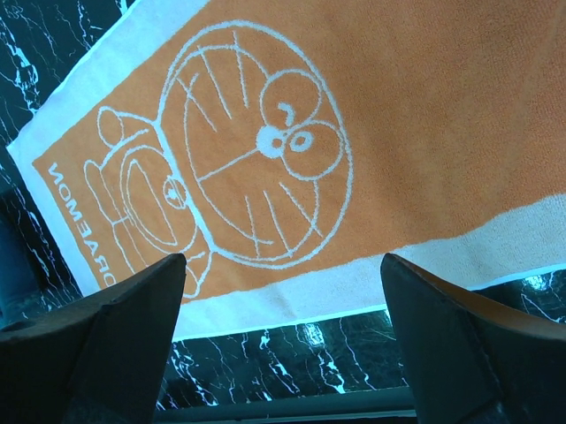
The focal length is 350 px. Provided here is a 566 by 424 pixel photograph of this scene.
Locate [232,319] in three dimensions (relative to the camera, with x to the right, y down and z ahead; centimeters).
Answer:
(-6.3, 11.9, 39.8)

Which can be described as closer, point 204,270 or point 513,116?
point 513,116

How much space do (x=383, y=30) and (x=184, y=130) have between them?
205 mm

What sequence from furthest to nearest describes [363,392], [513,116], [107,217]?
[107,217]
[363,392]
[513,116]

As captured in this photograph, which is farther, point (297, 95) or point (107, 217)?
point (107, 217)

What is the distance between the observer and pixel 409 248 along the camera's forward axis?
0.278 metres

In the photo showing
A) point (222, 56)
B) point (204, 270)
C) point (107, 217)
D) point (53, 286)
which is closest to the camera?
point (222, 56)

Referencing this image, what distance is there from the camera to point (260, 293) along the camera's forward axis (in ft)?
1.201

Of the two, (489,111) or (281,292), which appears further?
(281,292)

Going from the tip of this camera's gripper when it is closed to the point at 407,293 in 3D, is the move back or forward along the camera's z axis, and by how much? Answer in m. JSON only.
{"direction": "back", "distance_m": 0.031}

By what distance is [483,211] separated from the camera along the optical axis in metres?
0.246

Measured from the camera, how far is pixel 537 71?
8.28 inches

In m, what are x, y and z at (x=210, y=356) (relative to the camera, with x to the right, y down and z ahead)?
(-0.097, 0.181, 0.444)

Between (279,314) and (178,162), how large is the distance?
0.629 ft

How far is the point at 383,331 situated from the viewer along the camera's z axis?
0.317m

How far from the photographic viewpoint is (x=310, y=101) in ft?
0.913

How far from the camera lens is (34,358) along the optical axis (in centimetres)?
6.0

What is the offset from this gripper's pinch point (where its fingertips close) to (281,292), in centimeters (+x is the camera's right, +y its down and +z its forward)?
(-0.3, 5.9, 20.4)

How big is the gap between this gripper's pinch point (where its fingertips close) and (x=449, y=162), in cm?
16.4

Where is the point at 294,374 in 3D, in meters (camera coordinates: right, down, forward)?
(0.009, 0.177, 0.385)

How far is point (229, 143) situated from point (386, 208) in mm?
156

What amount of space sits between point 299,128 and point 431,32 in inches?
4.59

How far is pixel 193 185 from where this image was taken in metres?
0.363

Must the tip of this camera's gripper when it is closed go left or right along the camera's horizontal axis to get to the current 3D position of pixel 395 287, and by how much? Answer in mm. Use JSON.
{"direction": "right", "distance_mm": 43}

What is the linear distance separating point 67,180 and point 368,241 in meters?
0.408

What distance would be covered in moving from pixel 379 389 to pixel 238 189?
24.2 cm

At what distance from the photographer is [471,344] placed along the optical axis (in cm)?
7.7
